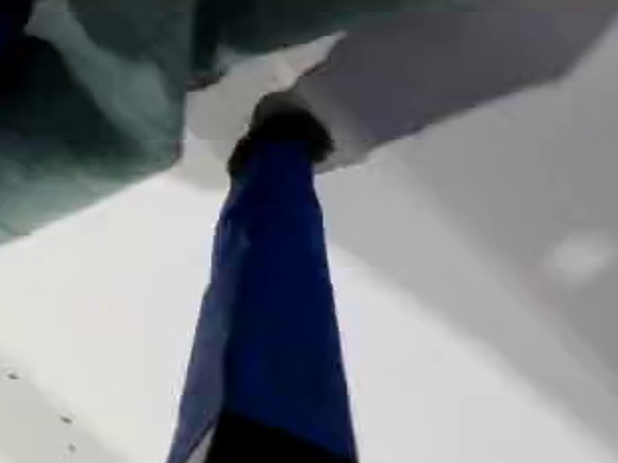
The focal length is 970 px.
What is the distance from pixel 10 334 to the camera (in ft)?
0.678

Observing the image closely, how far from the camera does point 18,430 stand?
0.233 meters

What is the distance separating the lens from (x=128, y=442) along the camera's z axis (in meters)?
0.224

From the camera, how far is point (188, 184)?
16.2cm

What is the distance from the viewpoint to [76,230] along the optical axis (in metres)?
0.179
